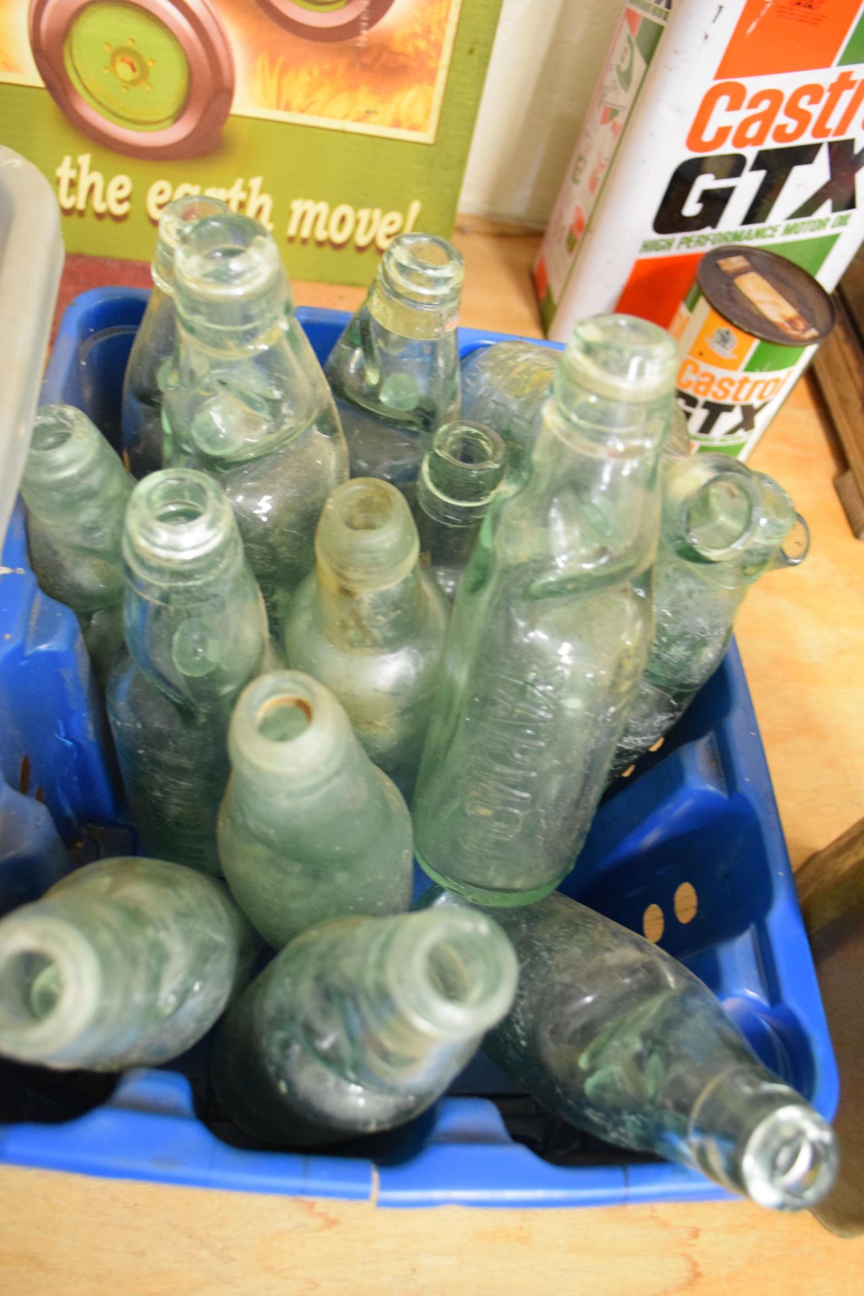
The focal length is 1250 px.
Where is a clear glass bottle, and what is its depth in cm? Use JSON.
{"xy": [548, 626], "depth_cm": 40.7}
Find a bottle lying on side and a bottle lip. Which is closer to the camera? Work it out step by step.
Bottle lying on side: at (649, 1055), depth ≈ 38.4 cm
Bottle lip: at (452, 971), depth ≈ 33.5 cm
Compare the depths: 33.5 < 38.4
Closer: bottle lip
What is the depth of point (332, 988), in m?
0.360
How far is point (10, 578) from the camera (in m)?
0.459
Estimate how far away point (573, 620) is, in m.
0.407
